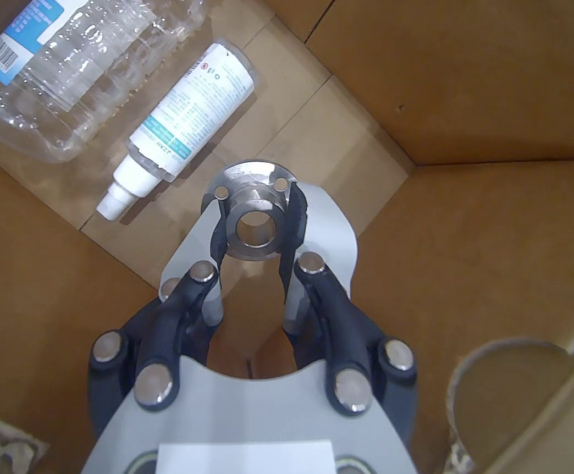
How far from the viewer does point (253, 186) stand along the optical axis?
11.8 centimetres

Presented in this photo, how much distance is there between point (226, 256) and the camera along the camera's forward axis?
214mm

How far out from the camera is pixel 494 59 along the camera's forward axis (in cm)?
11.5

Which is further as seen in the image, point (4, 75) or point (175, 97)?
point (175, 97)

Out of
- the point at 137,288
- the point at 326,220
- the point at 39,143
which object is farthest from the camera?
the point at 137,288

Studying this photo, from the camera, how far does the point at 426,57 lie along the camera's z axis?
5.37 inches

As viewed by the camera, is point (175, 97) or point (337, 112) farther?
point (337, 112)

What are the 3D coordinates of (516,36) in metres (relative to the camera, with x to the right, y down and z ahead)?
(0.095, -0.081, 0.100)

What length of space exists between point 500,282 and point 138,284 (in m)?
0.22

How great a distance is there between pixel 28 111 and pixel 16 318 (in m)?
0.10

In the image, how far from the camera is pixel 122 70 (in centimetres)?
13.4

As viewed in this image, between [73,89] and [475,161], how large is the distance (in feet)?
0.83

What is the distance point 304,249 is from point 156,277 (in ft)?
0.52

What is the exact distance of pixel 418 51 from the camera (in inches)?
5.35

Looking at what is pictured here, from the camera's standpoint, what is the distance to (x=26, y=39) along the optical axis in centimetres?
9.5

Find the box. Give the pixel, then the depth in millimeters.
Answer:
[467, 36], 113 millimeters

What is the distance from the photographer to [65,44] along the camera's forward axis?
10.5 centimetres

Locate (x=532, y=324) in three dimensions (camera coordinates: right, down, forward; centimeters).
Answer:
(9.4, 3.4, 10.7)
